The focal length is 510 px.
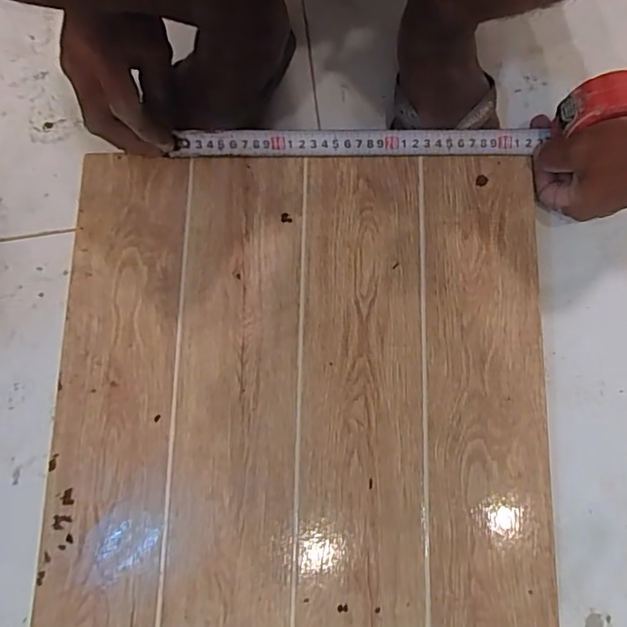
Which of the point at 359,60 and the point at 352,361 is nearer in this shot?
the point at 352,361

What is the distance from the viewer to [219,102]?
490mm

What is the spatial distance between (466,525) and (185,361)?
26.0cm

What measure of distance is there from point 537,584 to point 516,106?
0.442 metres

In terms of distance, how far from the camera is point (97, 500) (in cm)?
43.6

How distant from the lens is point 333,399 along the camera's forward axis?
16.50 inches

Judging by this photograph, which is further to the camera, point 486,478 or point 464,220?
point 464,220

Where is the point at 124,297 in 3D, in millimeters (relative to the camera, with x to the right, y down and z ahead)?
(-155, -14, 467)

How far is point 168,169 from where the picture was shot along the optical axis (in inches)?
19.06

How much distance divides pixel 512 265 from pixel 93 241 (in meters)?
0.361

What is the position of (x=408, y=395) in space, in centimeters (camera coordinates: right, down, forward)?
(7.8, 6.6, 40.8)

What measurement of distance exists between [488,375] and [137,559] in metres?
0.307

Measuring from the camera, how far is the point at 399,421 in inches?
15.96

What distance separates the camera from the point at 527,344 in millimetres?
397

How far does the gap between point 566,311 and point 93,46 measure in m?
0.430

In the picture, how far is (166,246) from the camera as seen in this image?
46.8 cm

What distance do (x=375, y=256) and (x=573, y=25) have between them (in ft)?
1.157

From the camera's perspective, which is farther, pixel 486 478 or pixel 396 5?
pixel 396 5

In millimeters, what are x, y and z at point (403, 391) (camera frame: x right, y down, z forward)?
(75, 63, 409)

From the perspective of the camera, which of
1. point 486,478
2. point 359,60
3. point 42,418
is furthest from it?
point 359,60

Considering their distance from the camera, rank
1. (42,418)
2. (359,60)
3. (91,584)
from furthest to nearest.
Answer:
(359,60) > (42,418) > (91,584)

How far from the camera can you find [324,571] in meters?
0.394

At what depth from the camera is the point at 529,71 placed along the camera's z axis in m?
0.508
